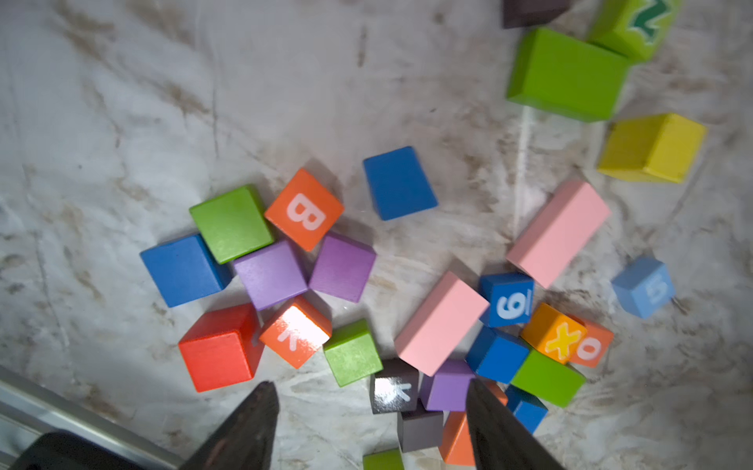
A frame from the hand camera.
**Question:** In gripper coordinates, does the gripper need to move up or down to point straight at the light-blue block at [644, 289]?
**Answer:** down

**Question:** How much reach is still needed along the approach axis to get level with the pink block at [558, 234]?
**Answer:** 8.5 centimeters

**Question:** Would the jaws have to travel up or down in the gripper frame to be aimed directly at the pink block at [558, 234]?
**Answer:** up

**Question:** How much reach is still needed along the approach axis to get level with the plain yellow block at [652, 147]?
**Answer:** 8.6 centimeters

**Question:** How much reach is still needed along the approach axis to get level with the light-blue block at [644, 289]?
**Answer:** 8.9 centimeters

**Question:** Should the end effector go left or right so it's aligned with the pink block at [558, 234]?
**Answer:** right

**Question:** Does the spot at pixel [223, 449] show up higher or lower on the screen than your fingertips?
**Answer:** lower

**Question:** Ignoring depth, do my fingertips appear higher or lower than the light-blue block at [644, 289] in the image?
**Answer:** lower

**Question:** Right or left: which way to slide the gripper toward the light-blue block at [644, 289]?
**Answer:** right

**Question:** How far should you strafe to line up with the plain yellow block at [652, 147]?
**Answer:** right: 15.0 centimeters

